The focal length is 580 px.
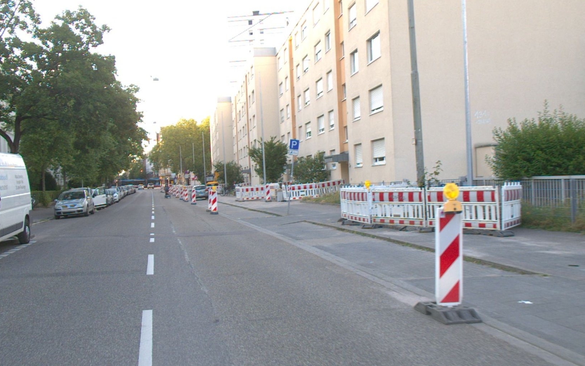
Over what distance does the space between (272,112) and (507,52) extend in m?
38.2

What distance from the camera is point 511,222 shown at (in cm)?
1389

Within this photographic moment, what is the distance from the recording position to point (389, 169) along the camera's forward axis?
101 feet

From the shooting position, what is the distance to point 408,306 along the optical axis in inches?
282

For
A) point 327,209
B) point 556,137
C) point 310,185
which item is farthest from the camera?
point 310,185

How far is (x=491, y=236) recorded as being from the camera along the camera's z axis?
13457mm

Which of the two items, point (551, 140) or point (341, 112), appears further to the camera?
point (341, 112)

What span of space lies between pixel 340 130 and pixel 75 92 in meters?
17.7

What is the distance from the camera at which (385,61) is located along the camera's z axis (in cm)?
3064

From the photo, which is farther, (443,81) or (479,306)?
(443,81)

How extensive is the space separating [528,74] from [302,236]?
20327 millimetres

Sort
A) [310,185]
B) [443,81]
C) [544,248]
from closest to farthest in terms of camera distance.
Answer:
[544,248], [443,81], [310,185]

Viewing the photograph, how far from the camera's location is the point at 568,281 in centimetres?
793

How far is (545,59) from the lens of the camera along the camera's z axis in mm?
31298

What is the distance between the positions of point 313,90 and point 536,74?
812 inches

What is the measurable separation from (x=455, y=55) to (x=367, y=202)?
636 inches

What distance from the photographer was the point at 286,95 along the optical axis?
200ft

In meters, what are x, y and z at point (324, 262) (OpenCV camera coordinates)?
(0.62, 1.46, 11.29)

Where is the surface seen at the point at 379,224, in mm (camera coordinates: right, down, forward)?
(2510, 1151, 16821)

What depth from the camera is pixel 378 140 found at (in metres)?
33.0

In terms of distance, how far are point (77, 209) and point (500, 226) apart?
24.4m

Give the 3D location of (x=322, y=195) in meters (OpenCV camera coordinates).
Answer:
(2.02, 0.78, 39.70)

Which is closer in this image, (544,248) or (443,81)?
(544,248)
